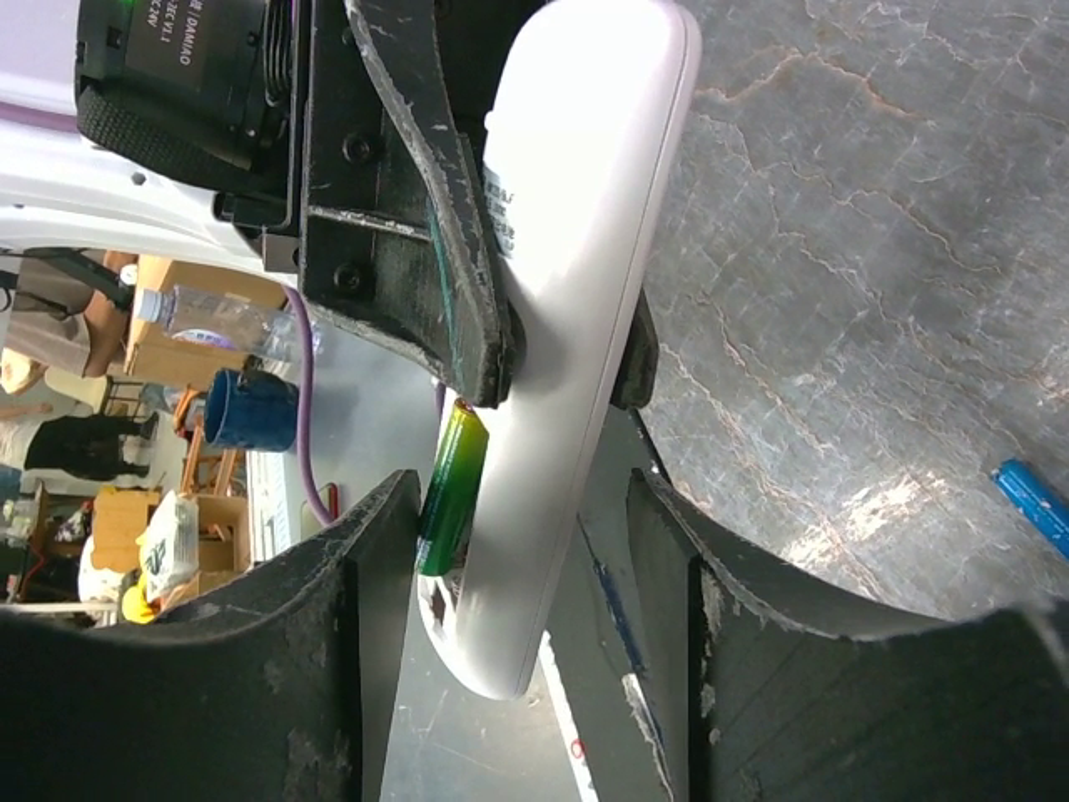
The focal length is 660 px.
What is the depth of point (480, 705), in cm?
41.8
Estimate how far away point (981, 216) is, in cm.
24.6
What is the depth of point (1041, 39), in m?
0.241
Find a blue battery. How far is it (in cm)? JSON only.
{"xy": [1014, 480], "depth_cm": 21.5}
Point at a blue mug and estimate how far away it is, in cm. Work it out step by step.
Location: (251, 410)
Endpoints: (249, 449), (253, 372)
Span in pixels = √((253 - 249)² + (449 - 372)²) = 77 px
Actual span ≈ 8.5 cm
Depth = focal length · actual span / span in pixels = 660 · 8.5 / 77 = 72.9 cm
